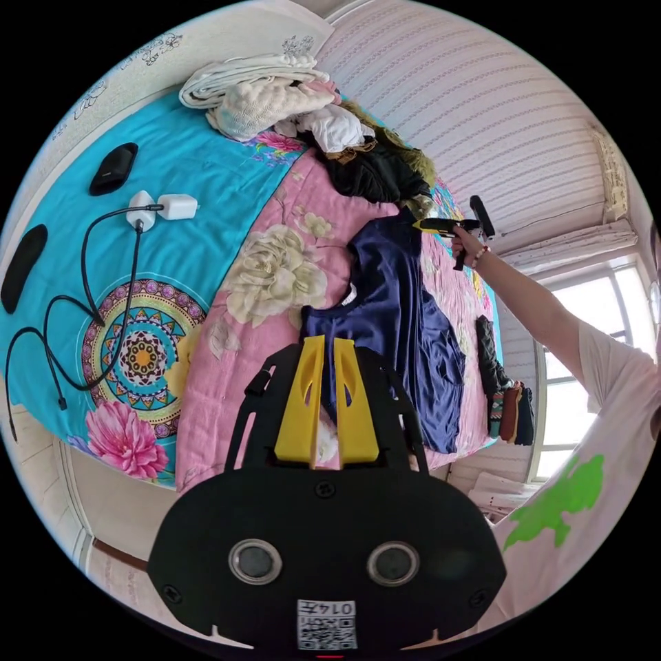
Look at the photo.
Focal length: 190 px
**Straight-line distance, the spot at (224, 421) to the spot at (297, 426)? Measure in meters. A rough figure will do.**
About 0.20 meters.

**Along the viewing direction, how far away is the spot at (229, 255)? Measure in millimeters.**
About 252 millimeters.

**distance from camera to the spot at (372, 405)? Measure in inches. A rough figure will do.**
About 3 inches.

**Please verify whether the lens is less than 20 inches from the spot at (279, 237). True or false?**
True.

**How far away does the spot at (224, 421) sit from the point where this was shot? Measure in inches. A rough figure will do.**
About 8 inches.

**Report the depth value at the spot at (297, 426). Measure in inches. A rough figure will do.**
About 3 inches.

